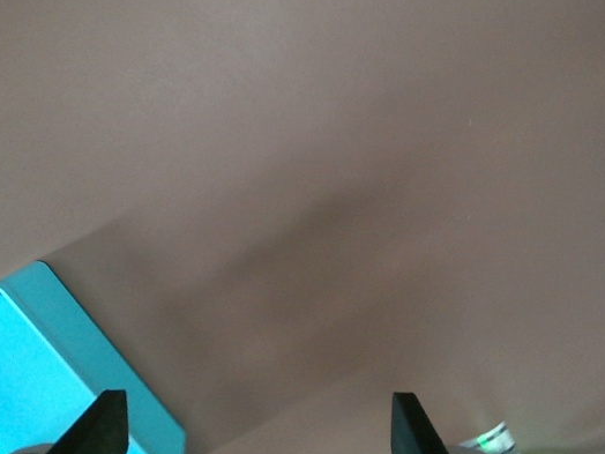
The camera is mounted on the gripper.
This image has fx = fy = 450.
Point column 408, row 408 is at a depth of 135 mm.
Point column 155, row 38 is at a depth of 460 mm.
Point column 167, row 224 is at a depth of 517 mm.
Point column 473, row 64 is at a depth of 499 mm.
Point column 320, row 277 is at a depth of 554 mm.
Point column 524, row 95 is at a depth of 515 mm.
